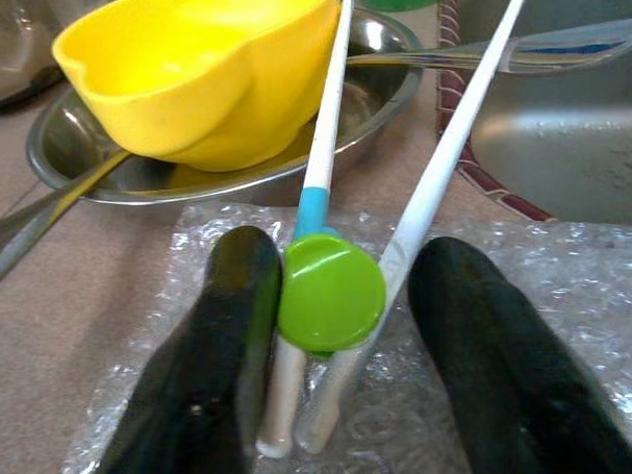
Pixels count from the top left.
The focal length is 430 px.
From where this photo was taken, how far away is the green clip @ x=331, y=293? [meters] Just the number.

0.089

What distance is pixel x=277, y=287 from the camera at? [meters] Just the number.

0.088

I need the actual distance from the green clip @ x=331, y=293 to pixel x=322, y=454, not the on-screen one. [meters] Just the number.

0.033

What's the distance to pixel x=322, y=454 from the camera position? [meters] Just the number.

0.086

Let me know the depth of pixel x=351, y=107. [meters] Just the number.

0.187

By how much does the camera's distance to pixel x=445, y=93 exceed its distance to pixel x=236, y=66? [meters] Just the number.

0.080

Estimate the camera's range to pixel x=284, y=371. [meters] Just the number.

0.086

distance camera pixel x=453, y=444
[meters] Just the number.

0.082

